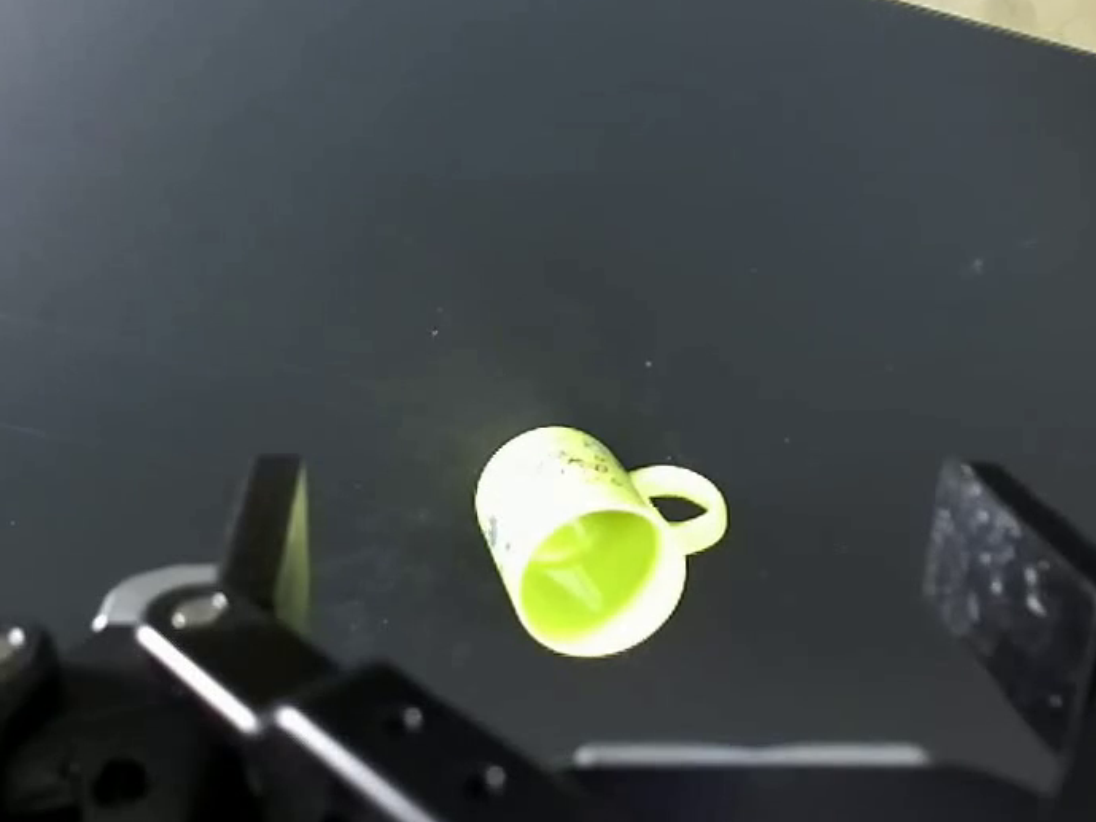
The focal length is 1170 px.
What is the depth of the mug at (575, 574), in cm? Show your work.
Physical size: about 10.1 cm
Opposite edges: (548, 649), (618, 460)
Size in pixels = sqrt((618 - 548)^2 + (649 - 460)^2) = 202 px
Depth = focal length * physical size / size in pixels = 1170 * 10.1 / 202 = 58.5 cm
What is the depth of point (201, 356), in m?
0.596
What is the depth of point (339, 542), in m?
0.646
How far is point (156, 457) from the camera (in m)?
0.612
